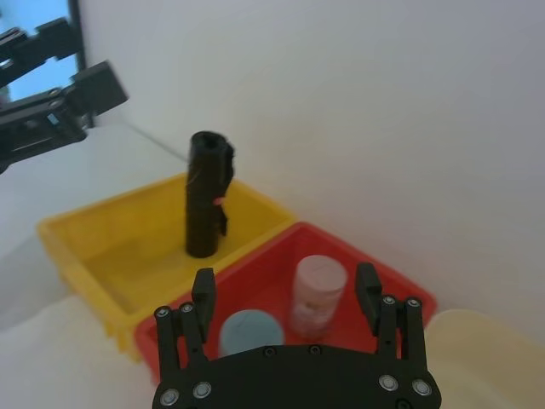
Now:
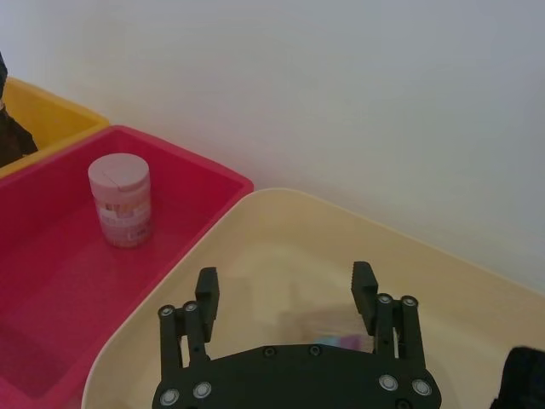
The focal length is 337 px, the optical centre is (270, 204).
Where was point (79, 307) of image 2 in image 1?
hidden
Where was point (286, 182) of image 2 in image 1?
[452, 295]
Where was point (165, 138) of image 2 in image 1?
[329, 231]
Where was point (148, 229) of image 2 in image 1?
[328, 325]
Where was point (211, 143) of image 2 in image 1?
[376, 244]
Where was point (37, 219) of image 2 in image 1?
[238, 300]
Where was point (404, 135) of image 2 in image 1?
out of view
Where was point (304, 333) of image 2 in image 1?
out of view
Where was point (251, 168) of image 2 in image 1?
[415, 274]
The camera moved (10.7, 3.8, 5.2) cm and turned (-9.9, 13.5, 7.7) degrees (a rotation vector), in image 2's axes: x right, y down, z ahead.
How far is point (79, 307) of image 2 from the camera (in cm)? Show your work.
In image 1: hidden, so can't triangulate
Estimated depth ≈ 27.6 cm
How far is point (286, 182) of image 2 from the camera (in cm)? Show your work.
In image 1: (452, 295)
Lens distortion: small
With the camera's turn undone = (452, 295) rotated by (9.9, -13.5, -7.7) degrees = (362, 212)
Shift in x = 362 − 286 = 76 px
Pixels from centre = 362 − 270 = 92 px
Depth = (focal length × move right − pixels from centre × move ahead) / shift = (337 × 10.7 − 92 × 5.2) / 76 = (3605.9 − 478.4) / 76 = 3127.5 / 76 = 41.2 cm
